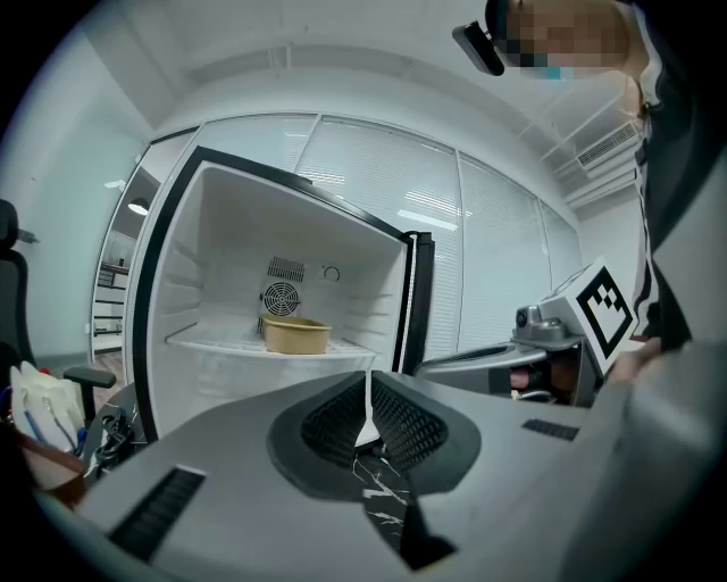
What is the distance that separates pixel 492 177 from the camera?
115.1 cm

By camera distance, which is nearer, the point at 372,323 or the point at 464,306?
the point at 372,323

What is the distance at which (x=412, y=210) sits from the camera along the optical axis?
3.124ft

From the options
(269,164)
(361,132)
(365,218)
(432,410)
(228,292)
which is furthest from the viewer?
(361,132)

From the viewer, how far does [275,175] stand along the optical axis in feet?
0.656

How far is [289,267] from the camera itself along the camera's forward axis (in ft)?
1.336

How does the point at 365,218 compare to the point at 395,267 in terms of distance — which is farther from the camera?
the point at 395,267

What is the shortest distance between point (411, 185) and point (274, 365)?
1166 millimetres

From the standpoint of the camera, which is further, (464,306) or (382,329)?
(464,306)

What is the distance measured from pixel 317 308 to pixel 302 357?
0.677 ft

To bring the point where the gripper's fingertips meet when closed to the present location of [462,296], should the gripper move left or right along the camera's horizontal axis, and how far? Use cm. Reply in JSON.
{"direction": "right", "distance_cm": 55.2}

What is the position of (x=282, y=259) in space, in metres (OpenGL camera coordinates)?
(-0.211, 0.075, -0.397)

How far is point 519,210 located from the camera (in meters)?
1.167

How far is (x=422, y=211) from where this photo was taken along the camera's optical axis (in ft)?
3.157

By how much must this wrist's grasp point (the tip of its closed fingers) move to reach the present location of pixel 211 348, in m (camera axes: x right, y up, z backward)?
(-0.222, -0.028, -0.072)

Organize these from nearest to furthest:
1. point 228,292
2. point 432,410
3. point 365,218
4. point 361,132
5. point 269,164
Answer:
1. point 432,410
2. point 365,218
3. point 228,292
4. point 269,164
5. point 361,132

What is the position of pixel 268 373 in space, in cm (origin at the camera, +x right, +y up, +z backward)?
(-24.1, -20.5, -36.2)

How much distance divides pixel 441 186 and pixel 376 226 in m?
1.050

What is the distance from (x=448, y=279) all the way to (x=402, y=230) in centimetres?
38.0

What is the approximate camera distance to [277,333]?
23.9cm

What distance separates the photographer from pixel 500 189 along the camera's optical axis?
3.772 feet

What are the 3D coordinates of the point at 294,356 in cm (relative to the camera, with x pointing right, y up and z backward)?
(-11.3, -10.5, -24.7)

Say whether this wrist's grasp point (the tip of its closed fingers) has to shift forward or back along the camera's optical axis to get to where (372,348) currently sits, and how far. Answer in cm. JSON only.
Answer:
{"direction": "forward", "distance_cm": 25.2}

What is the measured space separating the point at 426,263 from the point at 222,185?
1.221 feet

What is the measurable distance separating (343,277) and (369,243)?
6.86 inches

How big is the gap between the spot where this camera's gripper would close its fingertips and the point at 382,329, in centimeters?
24.3

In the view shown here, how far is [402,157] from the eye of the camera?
3.301 ft
